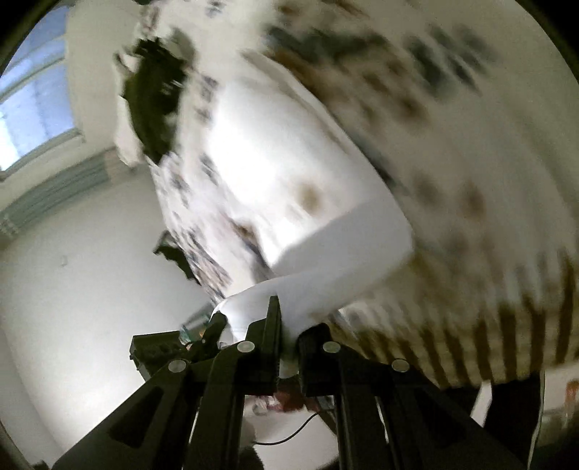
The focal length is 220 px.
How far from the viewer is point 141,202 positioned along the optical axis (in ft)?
6.18

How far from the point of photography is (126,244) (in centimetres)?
170.2

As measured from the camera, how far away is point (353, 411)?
44mm

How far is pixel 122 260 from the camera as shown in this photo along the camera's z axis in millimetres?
1638

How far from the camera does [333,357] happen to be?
0.07m

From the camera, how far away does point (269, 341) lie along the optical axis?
7.6cm

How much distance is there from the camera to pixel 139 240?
1783 mm

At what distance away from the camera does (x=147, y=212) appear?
1.89 meters
